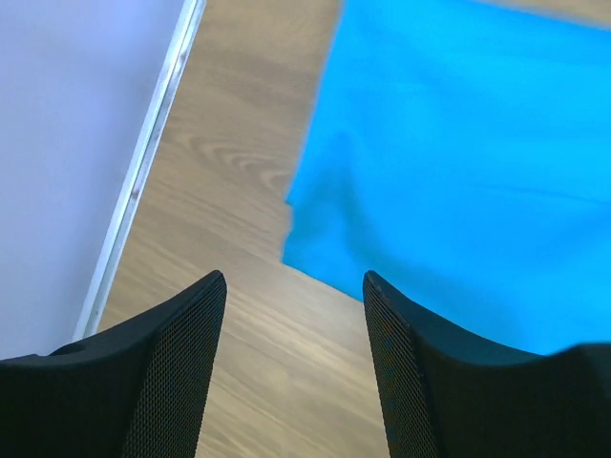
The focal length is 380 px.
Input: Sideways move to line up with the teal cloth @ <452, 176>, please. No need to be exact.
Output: 10 centimeters right
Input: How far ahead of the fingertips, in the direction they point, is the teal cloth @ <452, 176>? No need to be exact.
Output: Roughly 9 centimeters
